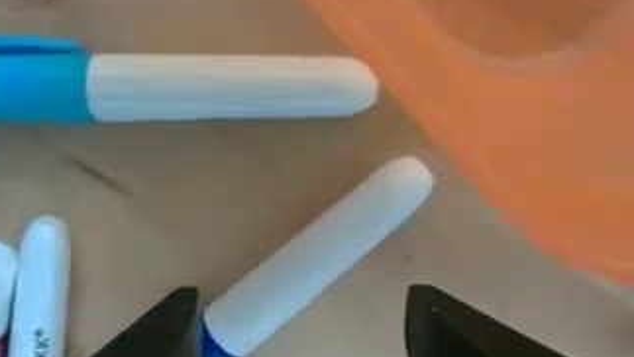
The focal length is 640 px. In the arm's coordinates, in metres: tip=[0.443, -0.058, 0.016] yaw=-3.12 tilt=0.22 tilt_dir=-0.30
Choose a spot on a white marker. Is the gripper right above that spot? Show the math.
White marker: at (309, 263)
Spot straight below the gripper: (327, 291)
Offset right in the image ≈ -0.004 m
Offset up in the image ≈ 0.005 m
Image right, in the arm's axes = (cos(yaw), sin(yaw)) = (cos(-3.12), sin(-3.12)) = (-1.000, -0.022)
Image up, in the arm's axes = (-sin(yaw), cos(yaw)) = (0.022, -1.000)
Move = offset right × image right + offset up × image up = -0.004 × (-1.000, -0.022) + 0.005 × (0.022, -1.000) = (0.004, -0.005) m
New position = tip + move = (0.443, -0.058) + (0.004, -0.005) = (0.447, -0.063) m
Distance to move = √(0.004² + (-0.005)²) = 0.006 m
Lined up (within 0.02 m)? 0.006 < 0.02, so yes
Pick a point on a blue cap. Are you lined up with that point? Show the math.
Blue cap: at (8, 83)
Spot straight below the gripper: (327, 291)
Offset right in the image ≈ -0.058 m
Offset up in the image ≈ 0.038 m
Image right, in the arm's axes = (cos(yaw), sin(yaw)) = (cos(-3.12), sin(-3.12)) = (-1.000, -0.022)
Image up, in the arm's axes = (-sin(yaw), cos(yaw)) = (0.022, -1.000)
Move = offset right × image right + offset up × image up = -0.058 × (-1.000, -0.022) + 0.038 × (0.022, -1.000) = (0.059, -0.037) m
New position = tip + move = (0.443, -0.058) + (0.059, -0.037) = (0.502, -0.095) m
Distance to move = √(0.059² + (-0.037)²) = 0.070 m
Lined up (within 0.02 m)? 0.070 ≥ 0.02, so no
